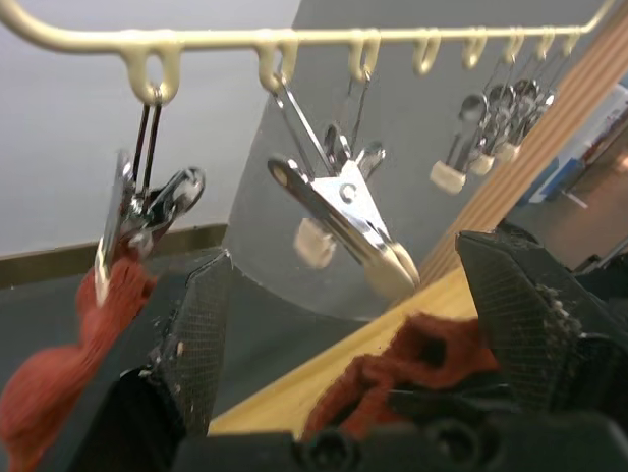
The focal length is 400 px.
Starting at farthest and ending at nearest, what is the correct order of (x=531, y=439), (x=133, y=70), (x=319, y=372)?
1. (x=319, y=372)
2. (x=133, y=70)
3. (x=531, y=439)

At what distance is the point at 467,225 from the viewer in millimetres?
535

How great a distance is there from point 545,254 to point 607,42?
461mm

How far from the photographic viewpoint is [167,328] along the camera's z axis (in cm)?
6.8

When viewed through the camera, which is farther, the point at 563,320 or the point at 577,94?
the point at 577,94

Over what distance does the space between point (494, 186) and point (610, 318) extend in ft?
1.590

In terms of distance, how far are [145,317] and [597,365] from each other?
0.252 feet

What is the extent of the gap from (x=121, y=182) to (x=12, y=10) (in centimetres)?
5.3

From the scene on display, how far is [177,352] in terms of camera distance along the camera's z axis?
0.219ft

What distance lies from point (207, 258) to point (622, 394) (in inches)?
3.41

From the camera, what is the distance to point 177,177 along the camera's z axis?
0.119 m

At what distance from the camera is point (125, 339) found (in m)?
0.067

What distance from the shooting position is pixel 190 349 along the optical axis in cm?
7.1

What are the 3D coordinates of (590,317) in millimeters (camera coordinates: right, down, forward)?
(45, 13, 64)

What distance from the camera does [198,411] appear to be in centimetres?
7.3

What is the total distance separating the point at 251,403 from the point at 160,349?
25.0 centimetres

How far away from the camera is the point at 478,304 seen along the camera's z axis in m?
0.096

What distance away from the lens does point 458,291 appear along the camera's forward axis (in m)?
0.495

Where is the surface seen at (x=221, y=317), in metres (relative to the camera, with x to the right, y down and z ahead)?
(-0.021, 0.019, 0.093)

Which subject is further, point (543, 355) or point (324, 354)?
point (324, 354)

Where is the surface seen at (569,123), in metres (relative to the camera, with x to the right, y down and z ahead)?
(0.287, -0.126, 0.436)

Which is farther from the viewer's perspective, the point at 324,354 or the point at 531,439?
the point at 324,354

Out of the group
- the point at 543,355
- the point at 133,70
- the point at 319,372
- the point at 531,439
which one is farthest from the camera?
the point at 319,372
